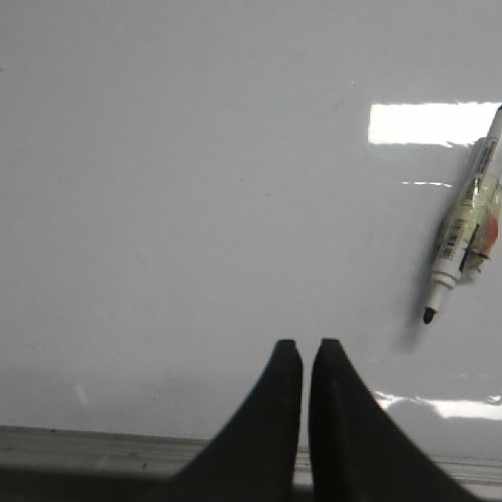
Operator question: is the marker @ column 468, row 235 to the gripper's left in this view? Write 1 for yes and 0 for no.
0
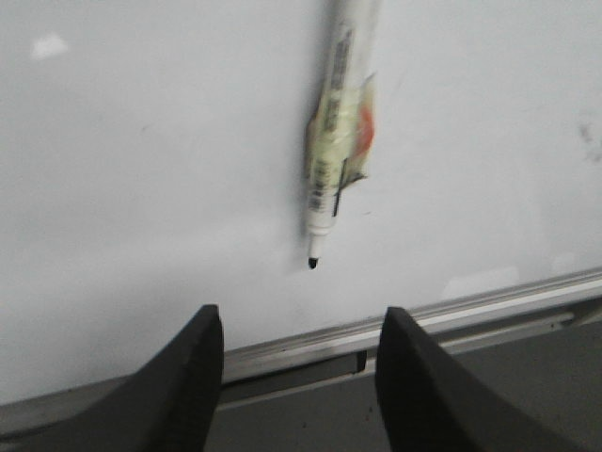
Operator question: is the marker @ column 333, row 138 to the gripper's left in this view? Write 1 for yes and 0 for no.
0
